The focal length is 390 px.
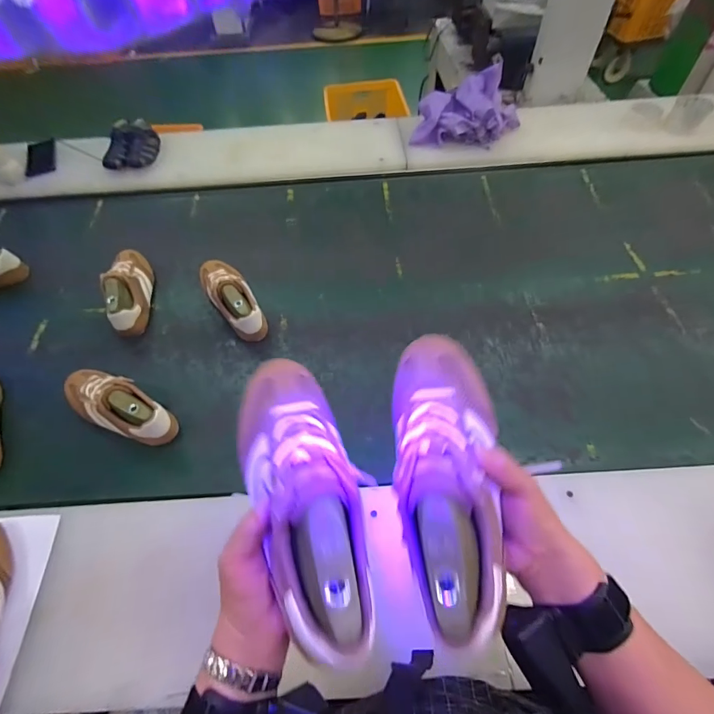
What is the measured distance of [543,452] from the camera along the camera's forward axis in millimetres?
664

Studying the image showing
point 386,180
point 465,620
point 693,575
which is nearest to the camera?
point 465,620

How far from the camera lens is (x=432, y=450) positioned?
0.969 ft

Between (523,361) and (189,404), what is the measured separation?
655 millimetres

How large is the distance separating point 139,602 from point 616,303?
1.04 meters

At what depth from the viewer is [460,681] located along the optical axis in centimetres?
41.8

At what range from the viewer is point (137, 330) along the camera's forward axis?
836 millimetres

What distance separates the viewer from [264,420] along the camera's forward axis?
33.4 cm

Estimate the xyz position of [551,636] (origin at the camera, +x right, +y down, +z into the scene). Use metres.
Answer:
(0.140, 0.201, 0.283)

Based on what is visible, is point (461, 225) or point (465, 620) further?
point (461, 225)

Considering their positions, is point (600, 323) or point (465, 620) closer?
point (465, 620)

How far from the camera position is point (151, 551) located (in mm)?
649

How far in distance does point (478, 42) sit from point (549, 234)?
807 millimetres

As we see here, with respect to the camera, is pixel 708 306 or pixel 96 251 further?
pixel 96 251

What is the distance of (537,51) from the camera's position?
1.18 m

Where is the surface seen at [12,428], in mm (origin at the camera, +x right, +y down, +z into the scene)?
(-641, 134, 732)

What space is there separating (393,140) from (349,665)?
122.7cm

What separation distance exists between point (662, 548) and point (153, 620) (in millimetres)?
765

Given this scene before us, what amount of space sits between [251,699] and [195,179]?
1.19 m

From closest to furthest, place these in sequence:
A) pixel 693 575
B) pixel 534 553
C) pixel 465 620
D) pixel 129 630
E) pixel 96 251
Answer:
pixel 465 620 < pixel 534 553 < pixel 693 575 < pixel 129 630 < pixel 96 251

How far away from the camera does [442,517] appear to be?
262 millimetres

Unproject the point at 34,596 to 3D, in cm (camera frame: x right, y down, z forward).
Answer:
(-44.9, 33.4, 54.7)

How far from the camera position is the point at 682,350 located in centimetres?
76.8
